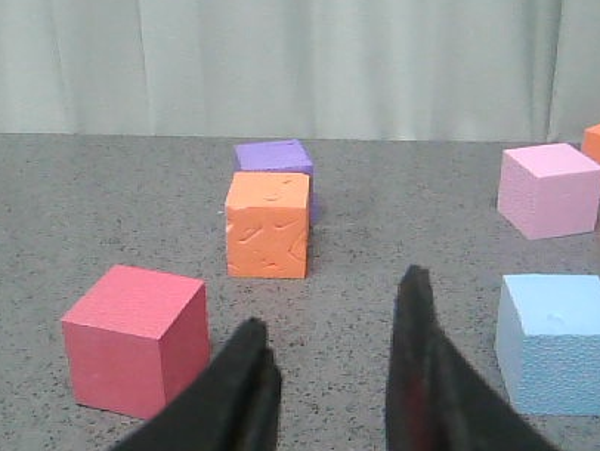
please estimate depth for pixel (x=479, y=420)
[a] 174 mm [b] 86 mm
b
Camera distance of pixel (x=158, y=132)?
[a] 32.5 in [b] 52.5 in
a
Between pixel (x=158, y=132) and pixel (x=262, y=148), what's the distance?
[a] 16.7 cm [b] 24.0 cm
b
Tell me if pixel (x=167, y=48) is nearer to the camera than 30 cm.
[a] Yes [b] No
b
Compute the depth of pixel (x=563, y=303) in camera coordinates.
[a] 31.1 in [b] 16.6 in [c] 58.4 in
b
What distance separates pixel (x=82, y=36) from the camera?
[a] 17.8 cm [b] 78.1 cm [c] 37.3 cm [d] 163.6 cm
b
